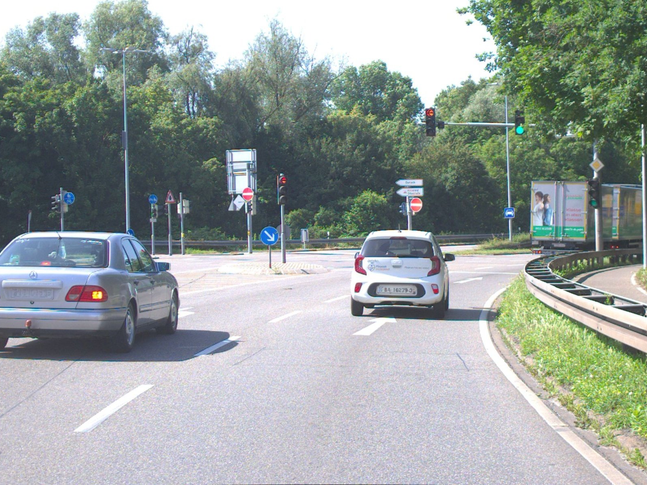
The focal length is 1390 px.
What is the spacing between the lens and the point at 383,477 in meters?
8.68

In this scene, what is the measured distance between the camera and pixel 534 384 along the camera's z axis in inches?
562

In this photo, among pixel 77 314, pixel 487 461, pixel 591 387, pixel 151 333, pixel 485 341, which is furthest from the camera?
pixel 485 341

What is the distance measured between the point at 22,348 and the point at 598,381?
6.35 metres

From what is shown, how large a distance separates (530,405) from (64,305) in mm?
5279

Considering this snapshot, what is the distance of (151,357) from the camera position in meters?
16.6

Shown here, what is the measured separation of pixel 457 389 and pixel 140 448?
189 inches

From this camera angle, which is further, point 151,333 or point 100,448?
point 151,333

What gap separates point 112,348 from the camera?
50.7ft

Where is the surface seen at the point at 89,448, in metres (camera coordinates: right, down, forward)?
(-1.62, 1.42, 9.60)

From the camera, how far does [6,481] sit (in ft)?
27.6

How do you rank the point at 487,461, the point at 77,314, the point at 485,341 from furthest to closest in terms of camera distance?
the point at 485,341
the point at 77,314
the point at 487,461

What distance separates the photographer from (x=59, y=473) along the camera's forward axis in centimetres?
857

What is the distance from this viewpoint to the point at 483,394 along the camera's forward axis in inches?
522

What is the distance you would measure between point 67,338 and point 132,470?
621 centimetres

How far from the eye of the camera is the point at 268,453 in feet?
31.3

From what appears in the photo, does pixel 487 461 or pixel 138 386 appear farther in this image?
pixel 138 386

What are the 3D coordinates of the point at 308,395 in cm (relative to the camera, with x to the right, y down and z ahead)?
(-14, 142, 1294)

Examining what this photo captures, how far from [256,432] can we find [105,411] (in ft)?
5.30

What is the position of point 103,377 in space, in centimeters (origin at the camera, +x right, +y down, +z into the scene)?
(-229, 139, 1440)

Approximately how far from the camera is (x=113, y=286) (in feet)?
49.3

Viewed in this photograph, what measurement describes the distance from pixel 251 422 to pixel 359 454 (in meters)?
1.76

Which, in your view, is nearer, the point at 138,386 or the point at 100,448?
the point at 100,448
